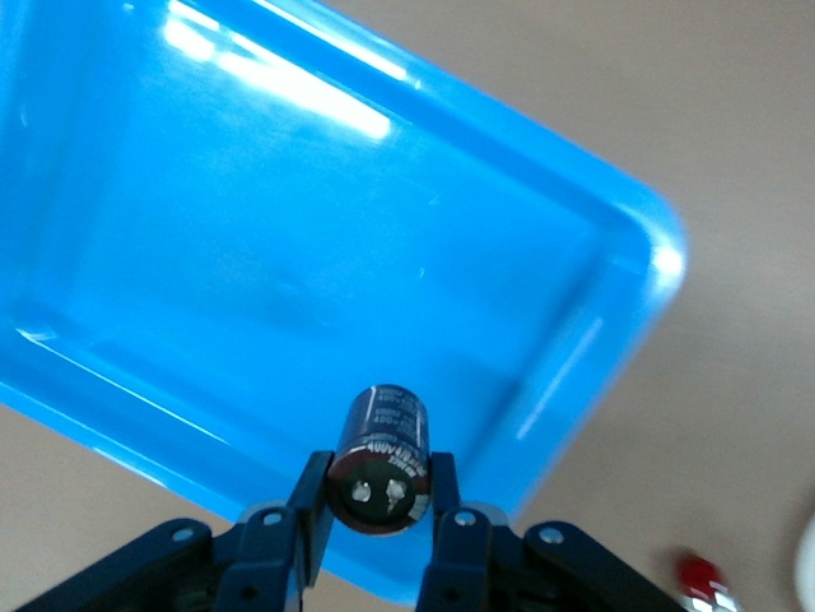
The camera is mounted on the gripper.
The capacitor has a width of 1.1 inches.
End to end, the capacitor spans about 1.9 inches.
From the blue tray at pixel [256, 256] to the capacitor at pixel [378, 457] it is 6.7 inches.
